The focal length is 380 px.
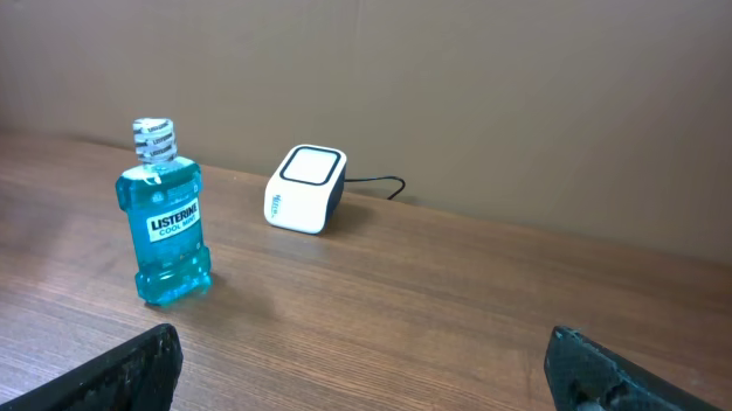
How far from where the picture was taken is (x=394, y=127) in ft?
2.046

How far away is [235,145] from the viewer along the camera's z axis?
0.711 metres

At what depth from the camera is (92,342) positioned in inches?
12.48

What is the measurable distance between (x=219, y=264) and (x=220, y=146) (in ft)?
1.157

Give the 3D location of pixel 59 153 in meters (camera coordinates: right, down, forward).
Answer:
(-0.576, -0.097, 0.700)

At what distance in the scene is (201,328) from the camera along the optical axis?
0.344 metres

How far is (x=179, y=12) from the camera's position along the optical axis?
637 millimetres

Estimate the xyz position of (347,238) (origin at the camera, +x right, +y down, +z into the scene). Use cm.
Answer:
(-2.5, 4.6, 52.0)

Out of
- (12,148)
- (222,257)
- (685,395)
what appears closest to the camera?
(685,395)

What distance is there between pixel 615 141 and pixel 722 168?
0.143 m

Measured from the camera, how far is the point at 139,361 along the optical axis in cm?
7.8

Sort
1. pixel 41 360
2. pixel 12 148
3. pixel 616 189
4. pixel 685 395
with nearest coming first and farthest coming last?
pixel 685 395 → pixel 41 360 → pixel 616 189 → pixel 12 148

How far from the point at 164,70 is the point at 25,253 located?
1.325ft

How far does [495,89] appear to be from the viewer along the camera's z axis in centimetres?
56.3

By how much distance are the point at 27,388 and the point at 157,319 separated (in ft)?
0.315

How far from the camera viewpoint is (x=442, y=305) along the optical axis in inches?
16.17

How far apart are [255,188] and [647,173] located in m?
0.608

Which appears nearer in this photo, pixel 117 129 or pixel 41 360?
pixel 41 360

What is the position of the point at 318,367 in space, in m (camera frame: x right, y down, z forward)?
(-0.040, 0.137, 0.319)

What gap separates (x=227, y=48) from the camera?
2.104ft

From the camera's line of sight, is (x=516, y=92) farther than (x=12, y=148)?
No

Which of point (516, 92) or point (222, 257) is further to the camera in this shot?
point (516, 92)

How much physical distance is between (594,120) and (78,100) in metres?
0.943
